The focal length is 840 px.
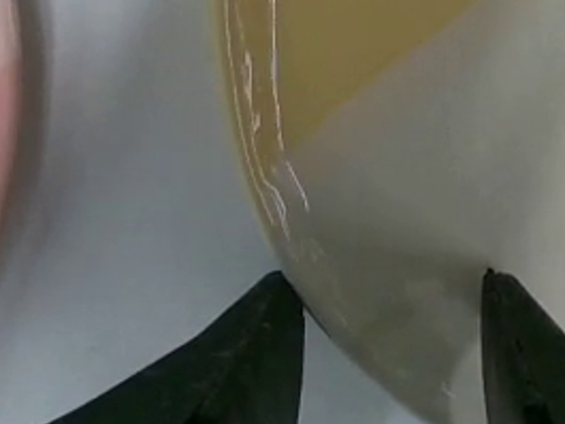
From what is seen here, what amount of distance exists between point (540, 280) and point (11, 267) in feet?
0.29

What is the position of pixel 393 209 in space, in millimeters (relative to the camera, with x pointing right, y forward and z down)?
(19, 141, 0)

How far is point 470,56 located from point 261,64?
0.03m

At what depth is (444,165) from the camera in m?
0.14

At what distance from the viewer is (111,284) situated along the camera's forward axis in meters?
0.15

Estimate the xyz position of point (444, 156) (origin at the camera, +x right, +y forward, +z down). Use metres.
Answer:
(0.027, 0.138, -0.009)

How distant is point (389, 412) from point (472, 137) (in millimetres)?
57

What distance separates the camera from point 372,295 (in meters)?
0.15

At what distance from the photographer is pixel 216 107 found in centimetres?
13.3

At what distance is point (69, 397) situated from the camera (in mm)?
156

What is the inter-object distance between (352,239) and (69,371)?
54 mm

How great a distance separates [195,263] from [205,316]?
0.01 metres

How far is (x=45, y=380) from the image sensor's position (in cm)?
15.5

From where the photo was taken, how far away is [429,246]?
0.14 metres

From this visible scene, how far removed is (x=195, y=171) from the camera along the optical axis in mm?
138

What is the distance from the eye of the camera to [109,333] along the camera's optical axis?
0.495 feet

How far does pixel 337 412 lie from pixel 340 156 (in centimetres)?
5.3

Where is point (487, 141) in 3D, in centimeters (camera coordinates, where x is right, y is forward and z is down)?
(3.4, 13.7, -1.2)
